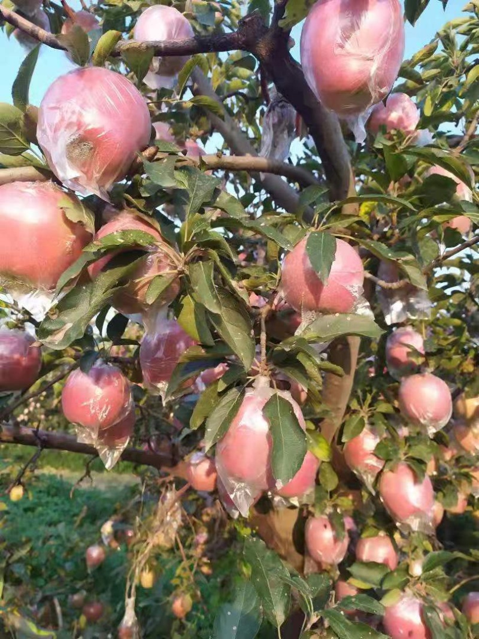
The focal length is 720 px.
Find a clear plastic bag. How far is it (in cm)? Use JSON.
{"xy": [249, 448], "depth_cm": 58.5}
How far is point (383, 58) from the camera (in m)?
0.57
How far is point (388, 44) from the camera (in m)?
0.57
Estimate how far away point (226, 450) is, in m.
0.59
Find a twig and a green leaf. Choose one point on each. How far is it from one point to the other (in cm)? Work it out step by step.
Twig: at (26, 468), depth ≈ 99.1 cm
Green leaf: at (83, 305), depth ≈ 53.8 cm
Offset in the image plane ≈ 27.9 cm
Depth offset = 99.1 - 53.8 = 45.3 cm
Distance = √(offset in the image plane² + depth offset²) = √(27.9² + 45.3²) = 53.2 cm
